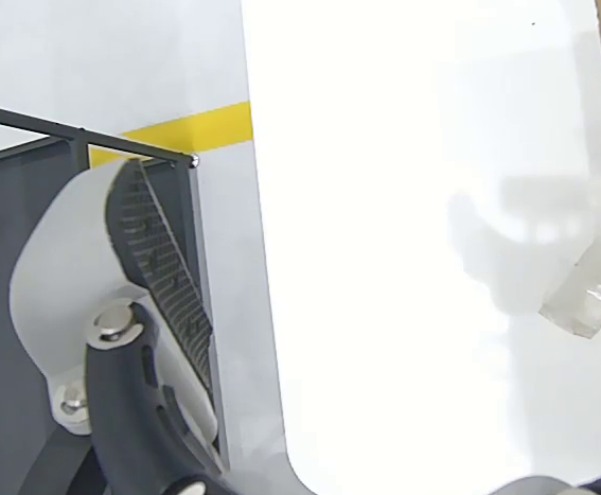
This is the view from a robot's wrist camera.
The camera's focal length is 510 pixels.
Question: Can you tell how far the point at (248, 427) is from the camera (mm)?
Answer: 1216 millimetres.

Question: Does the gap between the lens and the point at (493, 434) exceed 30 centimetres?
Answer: Yes.

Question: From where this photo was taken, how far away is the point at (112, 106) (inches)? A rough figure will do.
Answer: 55 inches.

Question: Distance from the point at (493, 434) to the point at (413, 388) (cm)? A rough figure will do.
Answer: 8 centimetres.

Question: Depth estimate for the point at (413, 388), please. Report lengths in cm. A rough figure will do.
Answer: 46 centimetres.

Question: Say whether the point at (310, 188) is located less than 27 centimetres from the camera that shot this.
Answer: No.

